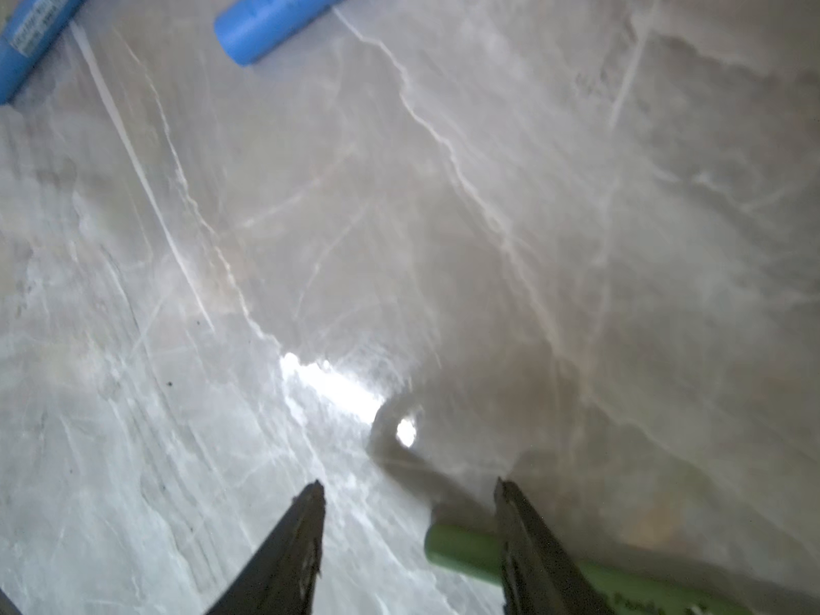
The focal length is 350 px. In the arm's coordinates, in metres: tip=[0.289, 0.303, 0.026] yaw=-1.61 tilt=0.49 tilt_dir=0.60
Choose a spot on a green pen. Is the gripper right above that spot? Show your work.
Green pen: at (459, 549)
Spot straight below the gripper: (417, 473)
Gap right in the picture ≈ 0.014 m
Gap up in the picture ≈ -0.018 m
Picture right, in the arm's axes = (cos(yaw), sin(yaw)) = (cos(-1.61), sin(-1.61)) = (-0.039, -0.999)
Picture up, in the arm's axes = (-sin(yaw), cos(yaw)) = (0.999, -0.039)
Move = gap right × picture right + gap up × picture up = 0.014 × (-0.039, -0.999) + (-0.018) × (0.999, -0.039) = (-0.019, -0.013) m
New position = tip + move = (0.289, 0.303) + (-0.019, -0.013) = (0.270, 0.290) m
Distance to move = √((-0.019)² + (-0.013)²) = 0.023 m
Lined up (within 0.02 m)? 0.023 ≥ 0.02, so no
